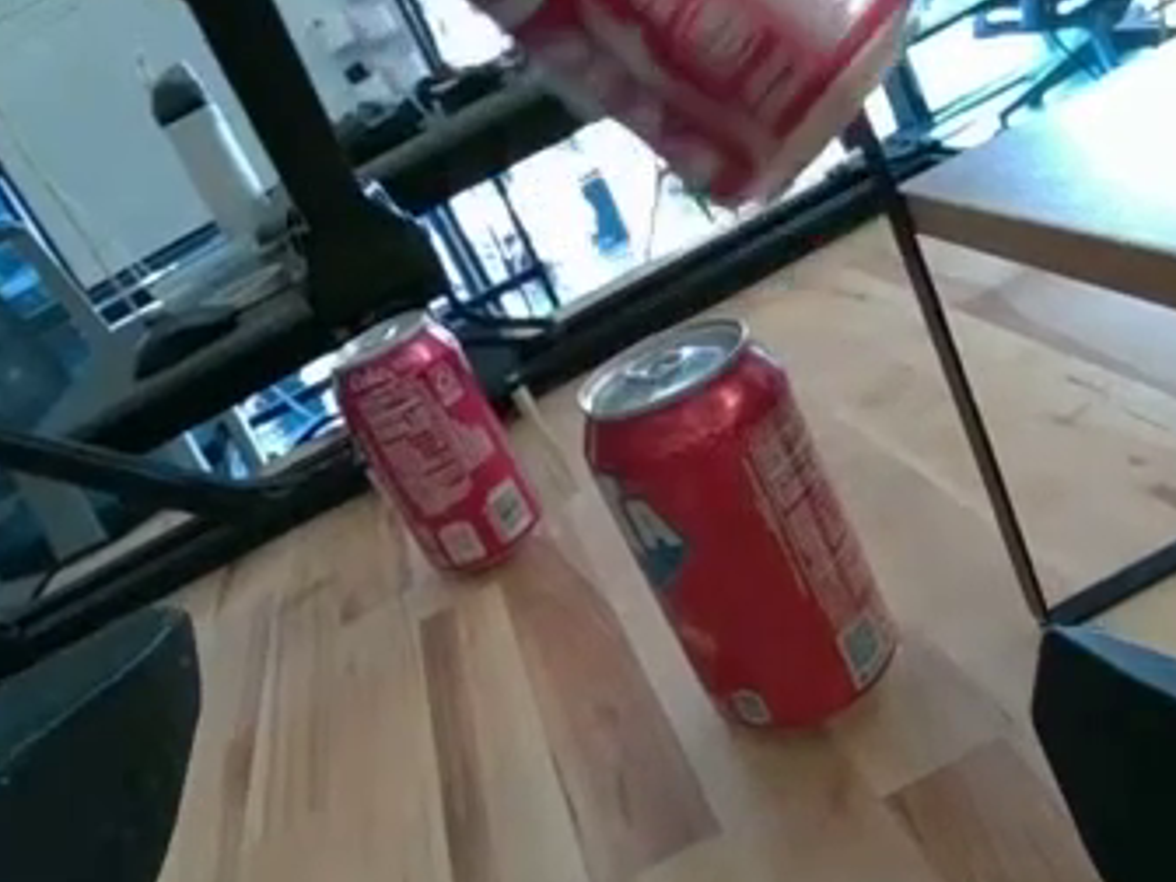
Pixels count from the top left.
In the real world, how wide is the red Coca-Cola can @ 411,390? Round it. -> 6cm.
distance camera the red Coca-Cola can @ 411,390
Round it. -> 53cm.
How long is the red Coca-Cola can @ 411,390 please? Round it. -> 13cm.
